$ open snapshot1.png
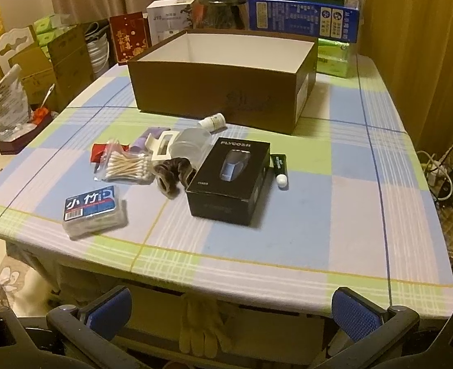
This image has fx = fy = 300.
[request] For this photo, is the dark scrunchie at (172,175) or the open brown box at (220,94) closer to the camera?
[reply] the dark scrunchie
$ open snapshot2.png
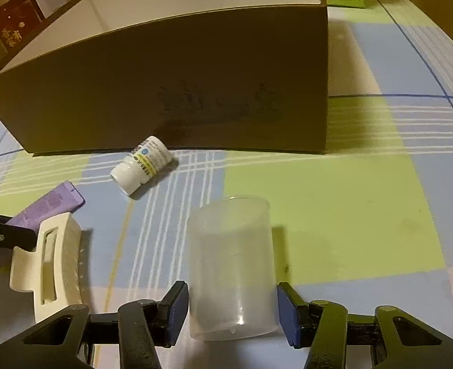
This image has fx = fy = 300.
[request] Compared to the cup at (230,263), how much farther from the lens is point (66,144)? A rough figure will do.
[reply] about 6 inches
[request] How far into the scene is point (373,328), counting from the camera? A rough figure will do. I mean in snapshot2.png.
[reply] about 3 inches
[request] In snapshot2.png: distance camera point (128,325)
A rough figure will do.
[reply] about 3 inches
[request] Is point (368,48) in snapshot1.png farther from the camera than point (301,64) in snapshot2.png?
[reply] yes
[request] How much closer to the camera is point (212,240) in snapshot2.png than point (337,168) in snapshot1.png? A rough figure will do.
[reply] 12 inches
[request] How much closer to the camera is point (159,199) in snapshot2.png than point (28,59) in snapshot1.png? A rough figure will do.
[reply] 35 inches
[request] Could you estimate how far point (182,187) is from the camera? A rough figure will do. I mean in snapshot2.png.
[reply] about 9 inches
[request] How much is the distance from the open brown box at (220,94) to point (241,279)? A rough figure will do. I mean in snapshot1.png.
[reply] about 13 inches
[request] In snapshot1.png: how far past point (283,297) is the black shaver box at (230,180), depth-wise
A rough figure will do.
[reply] about 3 inches
